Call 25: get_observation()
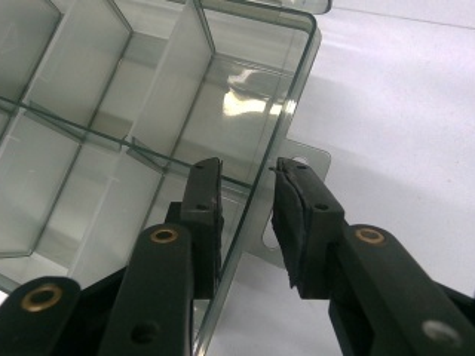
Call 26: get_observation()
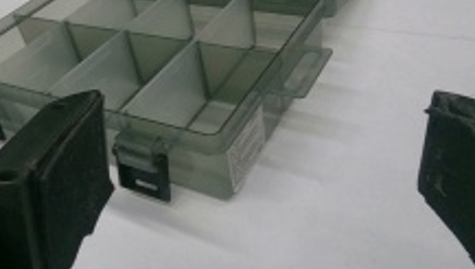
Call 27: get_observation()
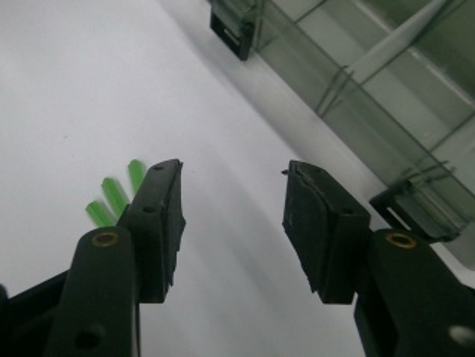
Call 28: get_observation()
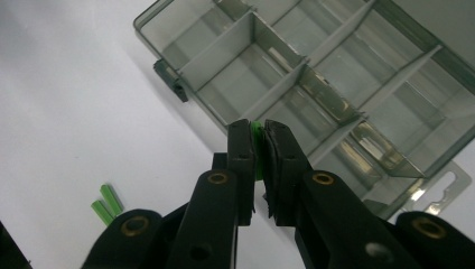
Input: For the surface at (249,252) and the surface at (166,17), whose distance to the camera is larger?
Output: Between the surface at (249,252) and the surface at (166,17), the more distant from the lens is the surface at (166,17).
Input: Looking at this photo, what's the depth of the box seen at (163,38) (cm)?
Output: Along the camera's viewing axis, the box seen at (163,38) is 20.3 centimeters out.
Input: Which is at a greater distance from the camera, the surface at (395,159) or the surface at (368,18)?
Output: Seen from the camera, of the surface at (395,159) and the surface at (368,18) the further one is the surface at (368,18).
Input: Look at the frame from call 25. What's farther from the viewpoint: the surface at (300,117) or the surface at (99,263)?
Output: When the surface at (300,117) and the surface at (99,263) are compared by camera distance, the farther is the surface at (300,117).
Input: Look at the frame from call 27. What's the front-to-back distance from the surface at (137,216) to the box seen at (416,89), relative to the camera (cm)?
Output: The offset in depth of the box seen at (416,89) relative to the surface at (137,216) is 9.2 centimeters.
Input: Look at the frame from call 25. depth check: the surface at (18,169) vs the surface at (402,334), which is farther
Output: When the surface at (18,169) and the surface at (402,334) are compared by camera distance, the farther is the surface at (18,169).
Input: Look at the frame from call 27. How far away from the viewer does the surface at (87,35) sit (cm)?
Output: The surface at (87,35) has a depth from the camera of 17.3 centimeters.
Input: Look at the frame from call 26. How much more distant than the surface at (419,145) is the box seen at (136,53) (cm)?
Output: From the camera, the box seen at (136,53) is more distant than the surface at (419,145) by 4.7 centimeters.
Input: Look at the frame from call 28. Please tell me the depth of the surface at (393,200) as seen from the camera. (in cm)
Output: The estimated depth of the surface at (393,200) from the camera is 14.0 centimeters.
